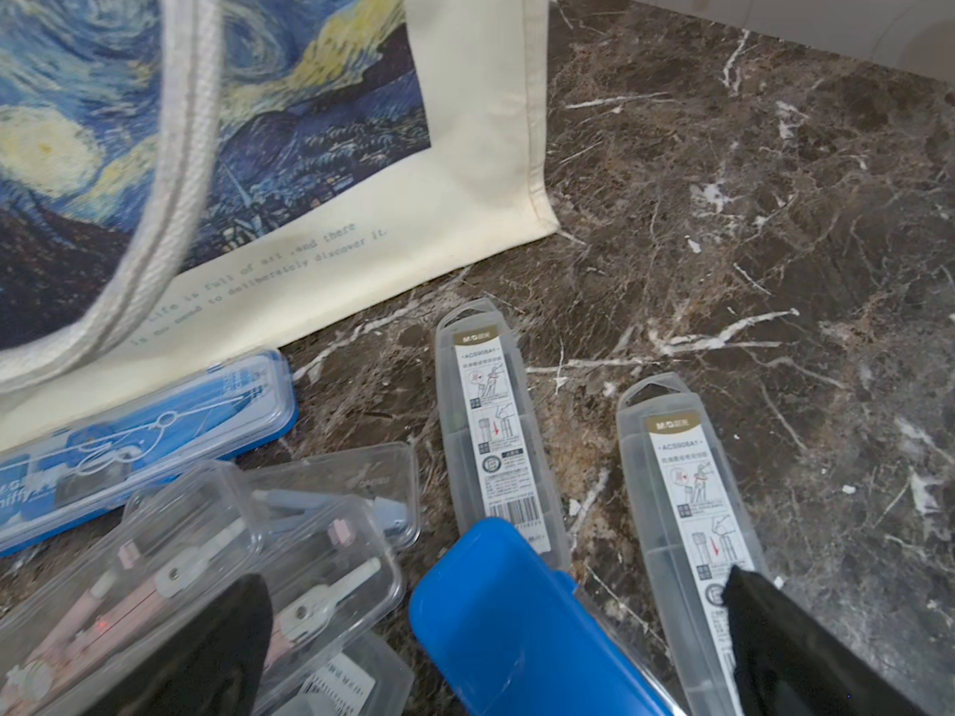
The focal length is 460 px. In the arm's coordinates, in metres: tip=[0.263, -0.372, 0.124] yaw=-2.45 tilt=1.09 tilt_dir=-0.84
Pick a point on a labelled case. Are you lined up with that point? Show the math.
Labelled case: at (500, 475)
Spot straight below the gripper: (515, 633)
Error right in the image ~ -0.006 m
Error up in the image ~ 0.058 m
Image right, in the arm's axes = (cos(yaw), sin(yaw)) = (cos(-2.45), sin(-2.45)) = (-0.770, -0.638)
Image up, in the arm's axes = (-sin(yaw), cos(yaw)) = (0.638, -0.770)
Move = error right * image right + error up * image up = -0.006 * (-0.770, -0.638) + 0.058 * (0.638, -0.770) = (0.042, -0.041) m
Goal = tip + move = (0.263, -0.372) + (0.042, -0.041) = (0.305, -0.413) m
Distance to move = sqrt(0.042**2 + (-0.041)**2) = 0.059 m
Lined up (within 0.02 m)? 0.059 >= 0.02, so no
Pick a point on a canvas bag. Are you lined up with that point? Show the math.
Canvas bag: at (374, 177)
Spot straight below the gripper: (515, 633)
Error right in the image ~ -0.070 m
Error up in the image ~ 0.197 m
Image right, in the arm's axes = (cos(yaw), sin(yaw)) = (cos(-2.45), sin(-2.45)) = (-0.770, -0.638)
Image up, in the arm's axes = (-sin(yaw), cos(yaw)) = (0.638, -0.770)
Move = error right * image right + error up * image up = -0.070 * (-0.770, -0.638) + 0.197 * (0.638, -0.770) = (0.180, -0.107) m
Goal = tip + move = (0.263, -0.372) + (0.180, -0.107) = (0.443, -0.479) m
Distance to move = sqrt(0.180**2 + (-0.107)**2) = 0.209 m
Lined up (within 0.02 m)? 0.209 >= 0.02, so no
